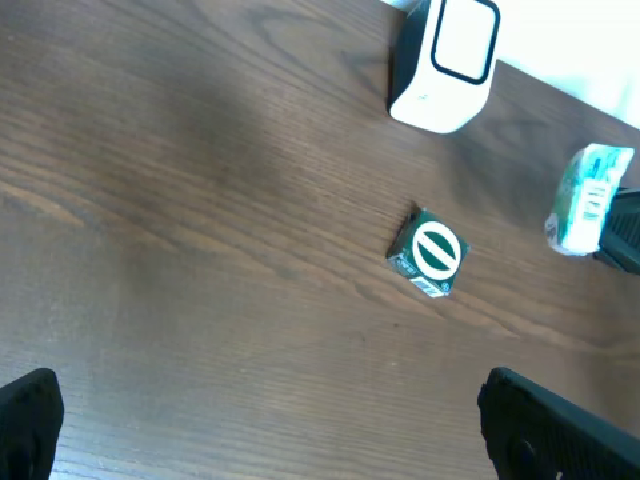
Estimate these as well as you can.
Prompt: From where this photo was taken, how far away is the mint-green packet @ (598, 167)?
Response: About 29.0 centimeters.

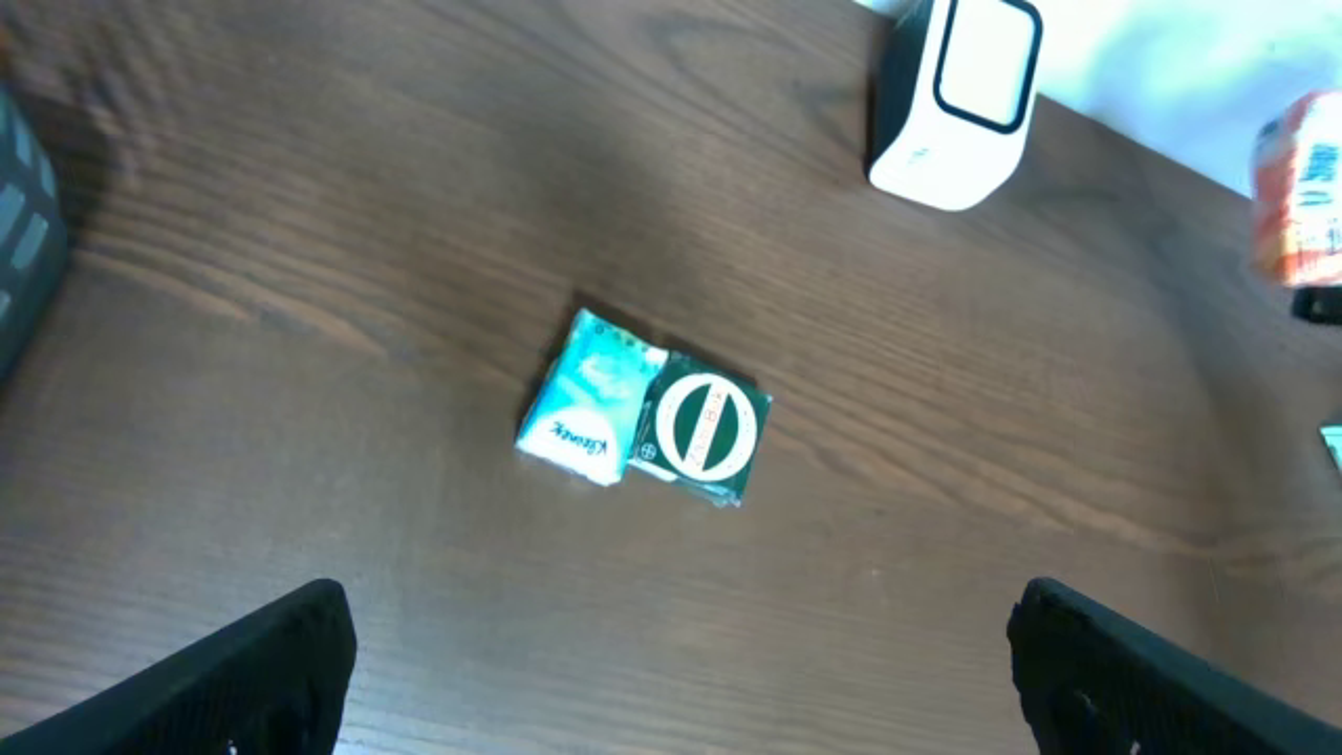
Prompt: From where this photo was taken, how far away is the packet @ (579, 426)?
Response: About 32.7 centimeters.

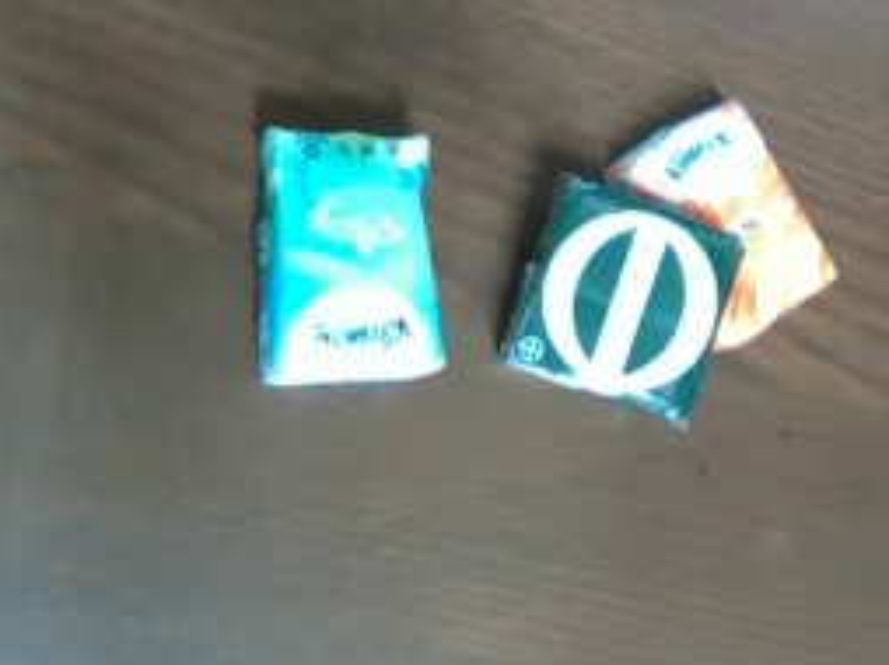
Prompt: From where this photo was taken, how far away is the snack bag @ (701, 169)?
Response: About 38.9 centimeters.

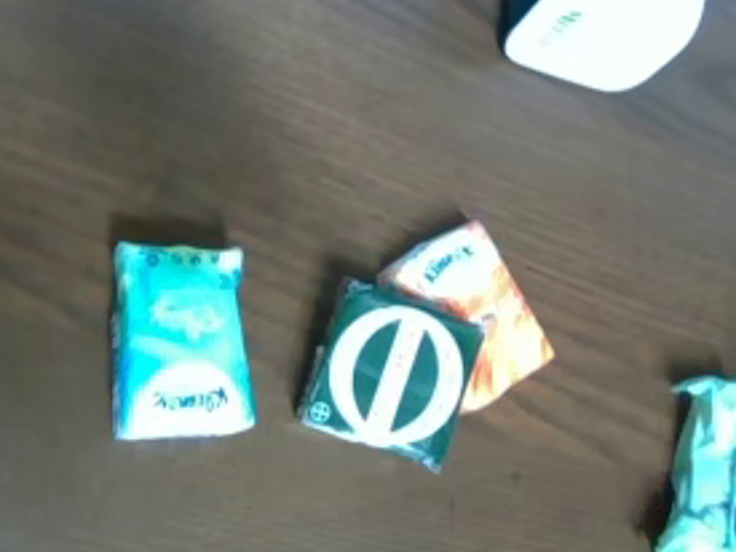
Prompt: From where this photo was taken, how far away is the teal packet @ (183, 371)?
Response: About 33.0 centimeters.

